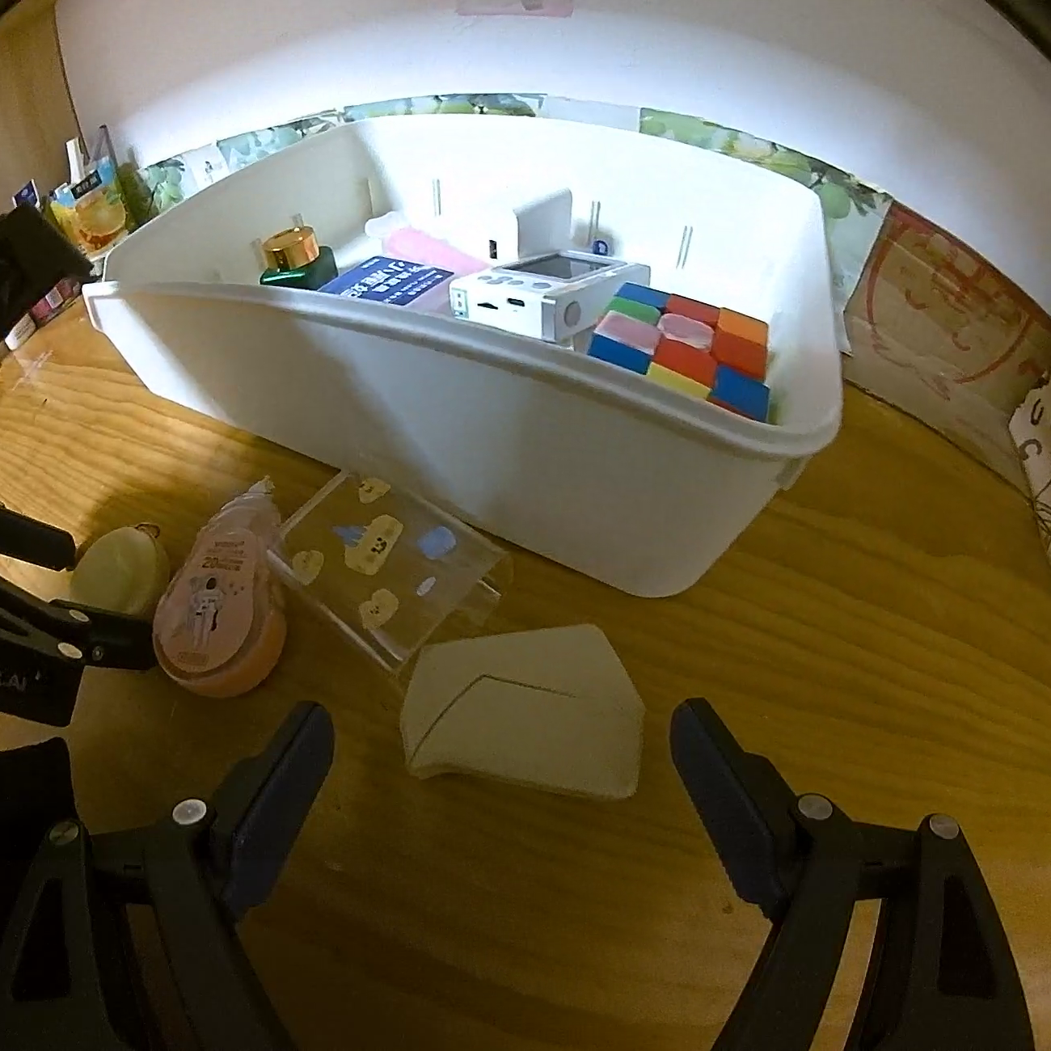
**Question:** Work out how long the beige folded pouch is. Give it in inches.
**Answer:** 2.3 in

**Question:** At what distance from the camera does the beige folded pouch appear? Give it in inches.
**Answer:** 4.6 in

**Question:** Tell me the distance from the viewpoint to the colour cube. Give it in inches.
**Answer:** 5.0 in

